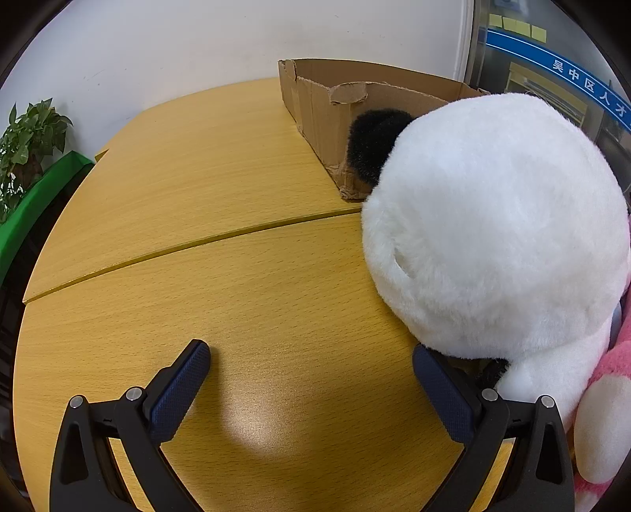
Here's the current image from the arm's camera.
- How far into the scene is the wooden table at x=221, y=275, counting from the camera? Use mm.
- About 129 millimeters from the camera.
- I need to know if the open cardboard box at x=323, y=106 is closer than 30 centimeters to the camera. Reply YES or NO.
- YES
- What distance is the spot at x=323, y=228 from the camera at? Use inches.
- The depth is 6 inches.
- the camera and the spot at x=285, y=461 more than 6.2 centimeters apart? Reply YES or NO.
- YES
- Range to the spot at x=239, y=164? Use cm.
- Looks like 20 centimeters.
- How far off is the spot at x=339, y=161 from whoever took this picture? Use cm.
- It's about 15 centimeters away.
